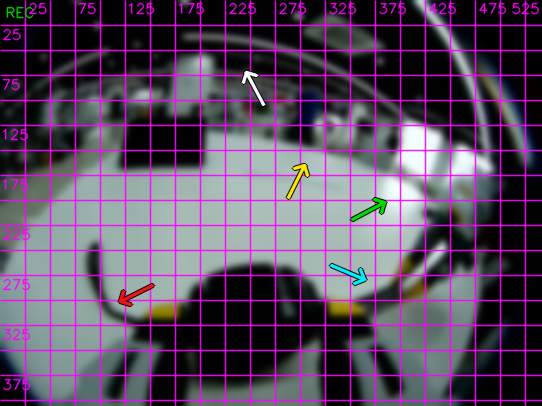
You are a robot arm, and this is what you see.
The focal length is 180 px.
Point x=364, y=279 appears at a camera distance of 21 centimetres.
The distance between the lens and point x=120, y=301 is 12 centimetres.
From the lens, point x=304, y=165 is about 61 centimetres away.
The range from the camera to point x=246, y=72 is 463 centimetres.
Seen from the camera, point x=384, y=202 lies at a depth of 51 centimetres.
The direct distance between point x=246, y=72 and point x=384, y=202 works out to 634 centimetres.
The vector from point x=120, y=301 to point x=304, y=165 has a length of 62 centimetres.
